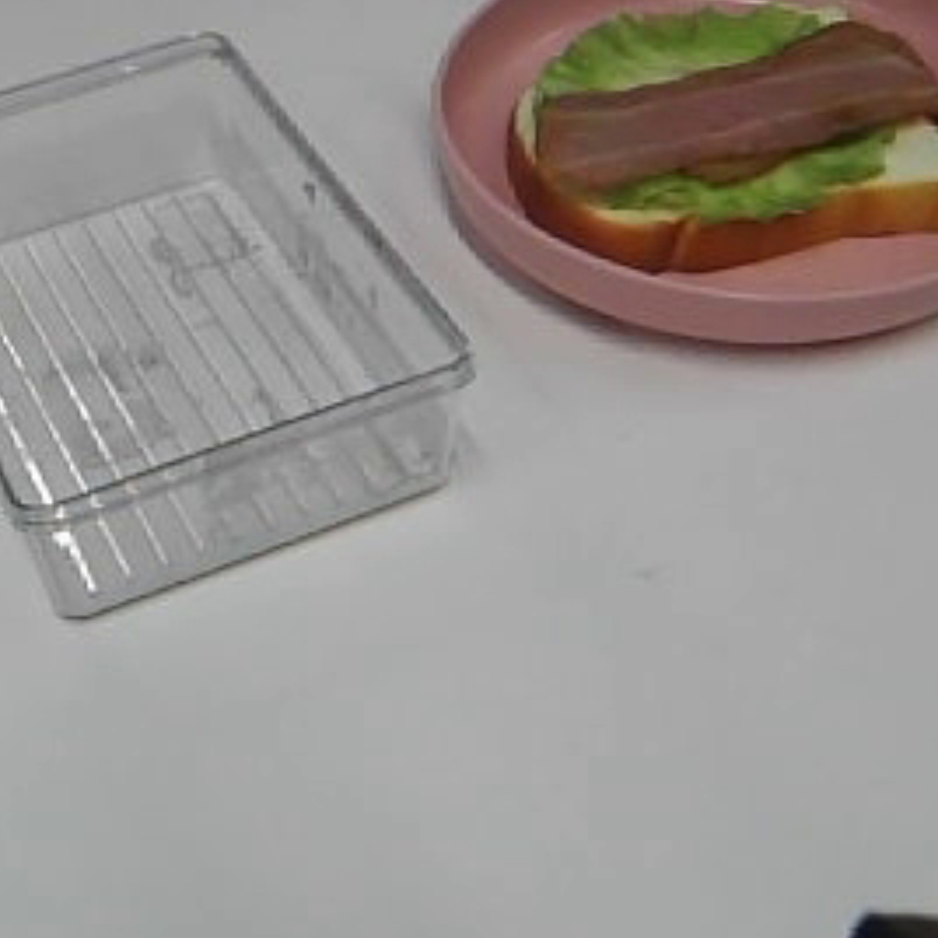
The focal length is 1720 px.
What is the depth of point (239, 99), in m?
0.568
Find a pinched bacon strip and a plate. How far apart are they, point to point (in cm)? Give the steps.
Pinched bacon strip: pixel (733, 120), depth ≈ 55.6 cm
Plate: pixel (848, 288), depth ≈ 54.0 cm
Difference in the image plane ≈ 6.5 cm
Depth difference = 55.6 - 54.0 = 1.6 cm
Total distance = √(difference in the image plane² + depth difference²) = √(6.5² + 1.6²) = 6.7 cm
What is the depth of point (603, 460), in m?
0.507
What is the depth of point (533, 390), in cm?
52.8
